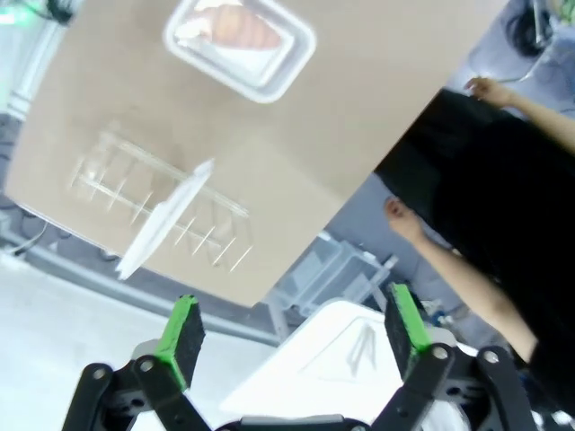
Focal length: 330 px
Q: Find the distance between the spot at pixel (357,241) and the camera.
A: ~1943 mm
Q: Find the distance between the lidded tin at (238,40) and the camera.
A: ~406 mm
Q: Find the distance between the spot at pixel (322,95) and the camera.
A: ~522 mm
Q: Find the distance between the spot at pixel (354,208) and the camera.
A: ~1826 mm
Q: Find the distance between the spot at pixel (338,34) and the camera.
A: ~470 mm
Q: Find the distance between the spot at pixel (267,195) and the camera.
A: ~597 mm
